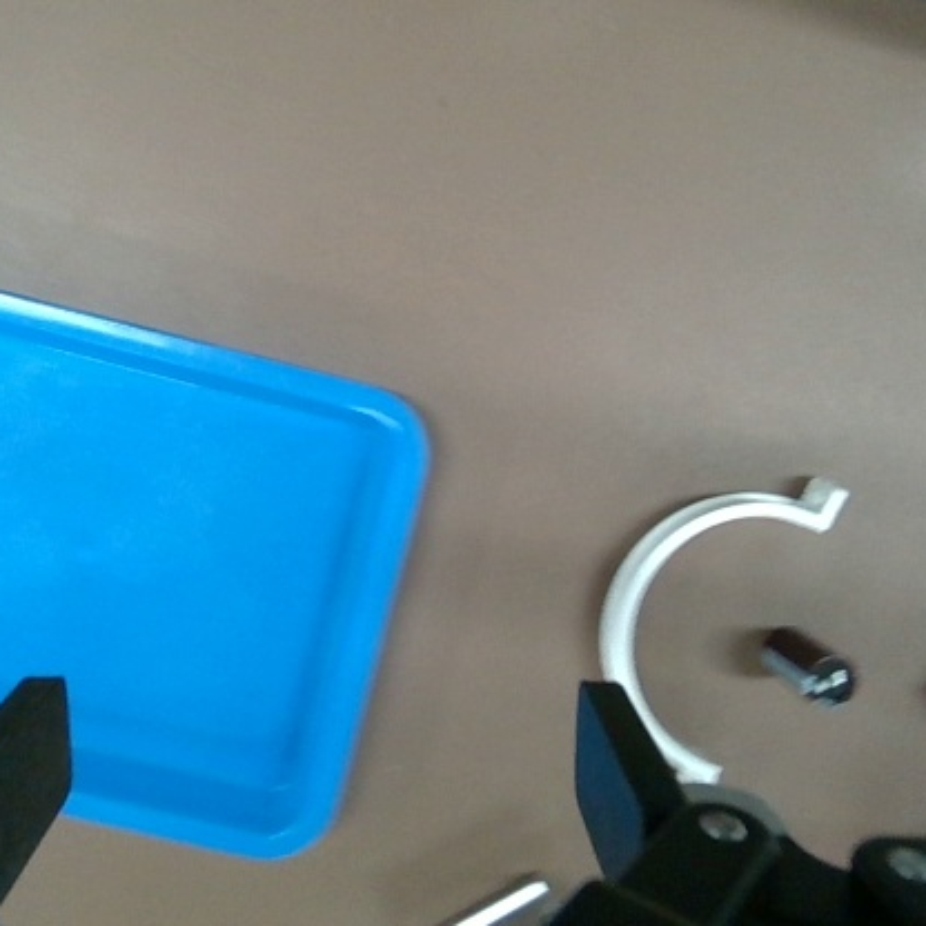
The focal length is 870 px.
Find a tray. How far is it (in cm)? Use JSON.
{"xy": [81, 526], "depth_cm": 47.8}
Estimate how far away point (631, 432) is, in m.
0.489
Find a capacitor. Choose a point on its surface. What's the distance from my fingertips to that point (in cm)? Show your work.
Where the fingertips would meet: pixel (322, 727), depth ≈ 16.4 cm
Capacitor: pixel (809, 664), depth ≈ 46.1 cm
Forward = object depth − fingertip depth = 46.1 − 16.4 = 29.7 cm
Right of the fingertips ≈ 24.3 cm
Down from the fingertips ≈ 7.9 cm
Distance = √(forward² + right² + down²) = √(29.7² + 24.3² + 7.9²) = 39.2 cm
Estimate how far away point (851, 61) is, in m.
0.478
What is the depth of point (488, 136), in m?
0.473
